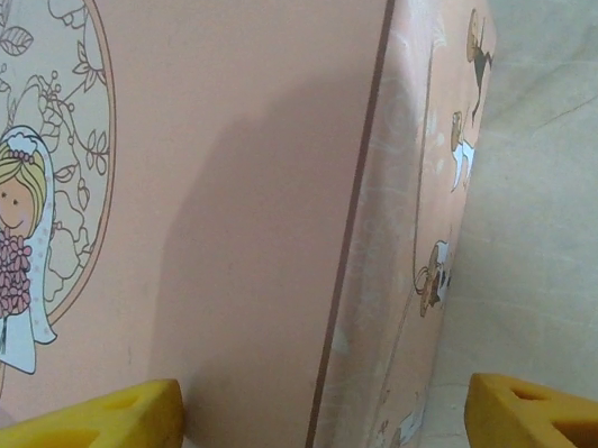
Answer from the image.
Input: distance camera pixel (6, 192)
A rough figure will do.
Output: From the viewpoint of this photo, pixel (6, 192) is 136 mm away.
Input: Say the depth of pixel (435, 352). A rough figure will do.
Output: In this image, the depth of pixel (435, 352) is roughly 149 mm.
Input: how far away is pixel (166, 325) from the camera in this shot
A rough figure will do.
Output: In camera coordinates, pixel (166, 325) has a depth of 99 mm.
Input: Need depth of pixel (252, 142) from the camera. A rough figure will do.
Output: The estimated depth of pixel (252, 142) from the camera is 88 mm.
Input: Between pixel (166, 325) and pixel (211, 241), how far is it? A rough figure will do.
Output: In the real scene, pixel (211, 241) and pixel (166, 325) are separated by 23 mm, point to point.
